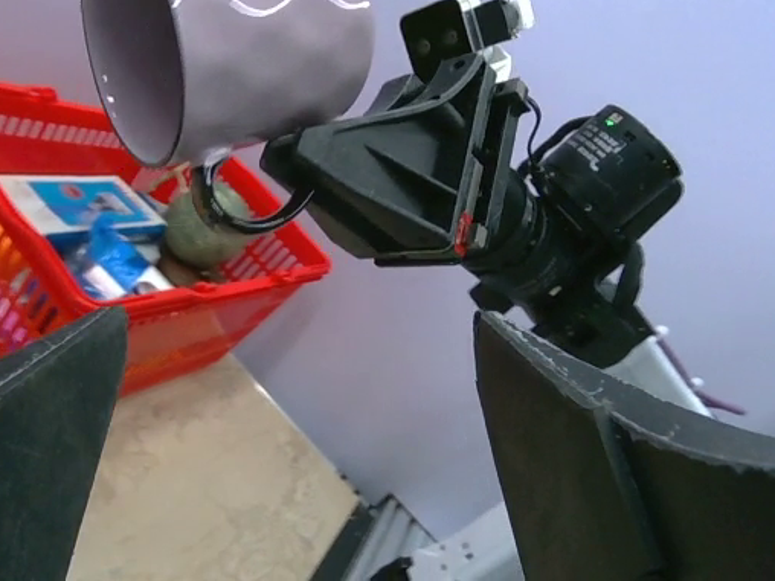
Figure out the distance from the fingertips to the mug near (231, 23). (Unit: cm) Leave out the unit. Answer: 9.5
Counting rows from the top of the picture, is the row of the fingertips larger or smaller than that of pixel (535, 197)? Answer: larger
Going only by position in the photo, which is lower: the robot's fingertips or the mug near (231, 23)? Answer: the robot's fingertips
